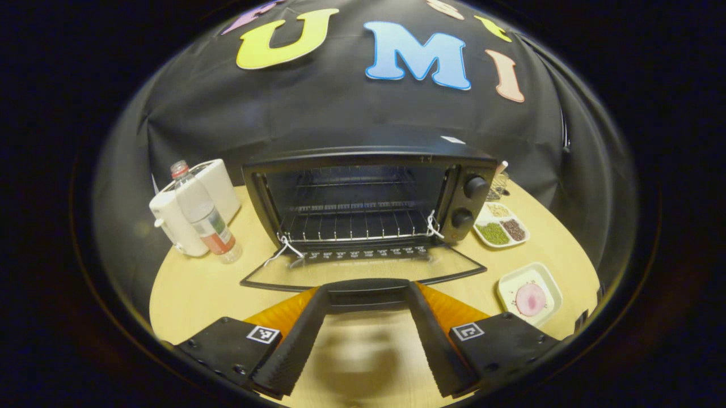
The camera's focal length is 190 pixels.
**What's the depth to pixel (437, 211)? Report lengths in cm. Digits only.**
26.4

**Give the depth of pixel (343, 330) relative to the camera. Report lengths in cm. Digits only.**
19.2

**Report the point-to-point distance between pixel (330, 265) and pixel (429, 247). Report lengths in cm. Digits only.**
18.3

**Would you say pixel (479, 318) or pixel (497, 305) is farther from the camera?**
pixel (497, 305)

